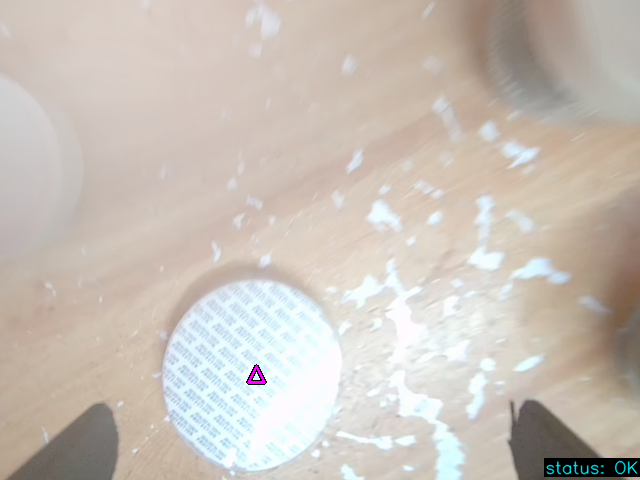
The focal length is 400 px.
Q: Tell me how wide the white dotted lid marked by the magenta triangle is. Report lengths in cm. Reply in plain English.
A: I'd say 8.4 cm.
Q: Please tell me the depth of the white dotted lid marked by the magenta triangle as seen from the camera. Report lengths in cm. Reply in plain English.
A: Maybe 19.0 cm.
